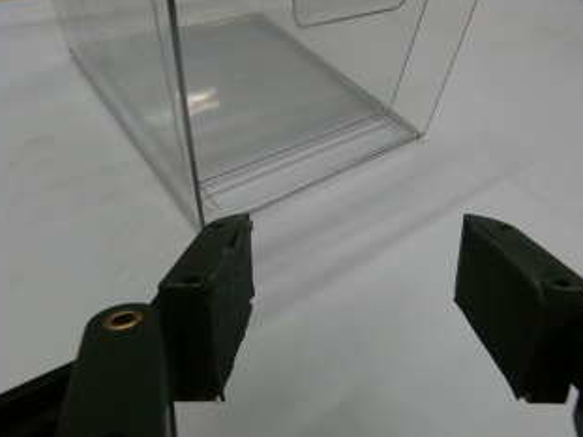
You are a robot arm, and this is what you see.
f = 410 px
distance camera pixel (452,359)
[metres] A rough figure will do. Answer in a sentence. From where the picture was taken, pixel (452,359) is about 0.16 metres away.
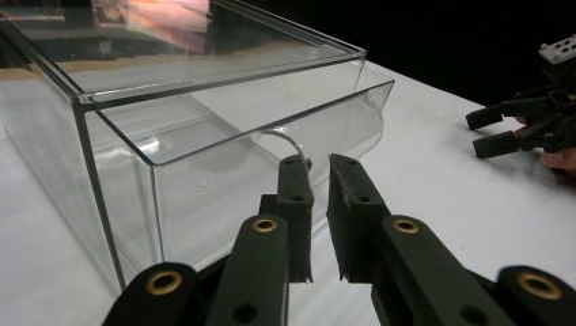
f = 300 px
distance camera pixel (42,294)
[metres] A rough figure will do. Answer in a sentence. From where the picture was taken, pixel (42,294) is about 0.14 metres away.
